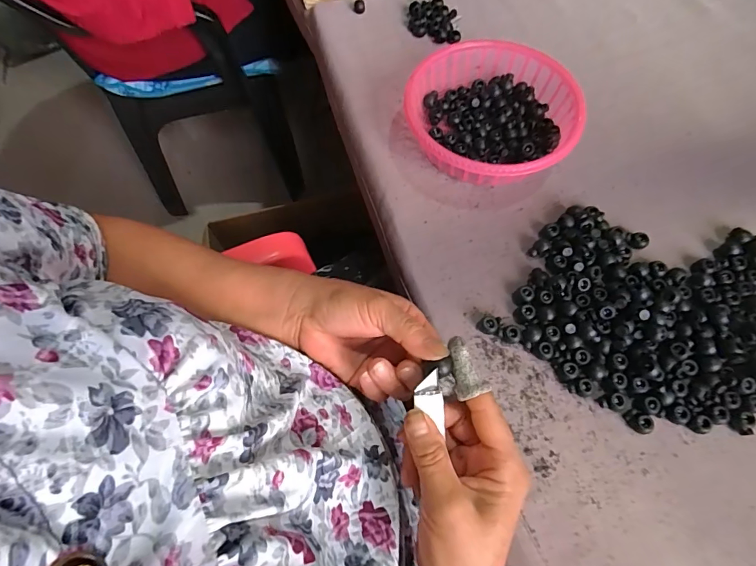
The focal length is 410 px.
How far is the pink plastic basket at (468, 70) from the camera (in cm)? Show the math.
Endpoints: (403, 111), (586, 111)
Real size ≈ 18.7 cm
Size in pixels = 586 − 403 = 183 px
Distance = focal length × real size ÷ size in pixels = 410 × 18.7 ÷ 183 = 41.9 cm
